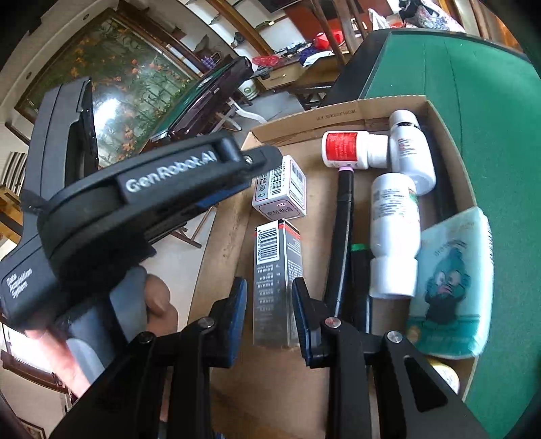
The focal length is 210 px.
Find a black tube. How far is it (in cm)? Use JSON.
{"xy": [342, 236], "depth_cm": 14.1}
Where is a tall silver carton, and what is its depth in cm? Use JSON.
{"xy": [274, 280], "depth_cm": 13.6}
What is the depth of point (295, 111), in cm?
174.3
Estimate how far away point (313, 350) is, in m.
0.067
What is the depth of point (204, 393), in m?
0.045
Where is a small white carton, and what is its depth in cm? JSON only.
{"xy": [280, 188], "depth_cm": 16.2}
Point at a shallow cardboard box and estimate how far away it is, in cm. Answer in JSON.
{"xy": [372, 104], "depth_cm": 15.0}
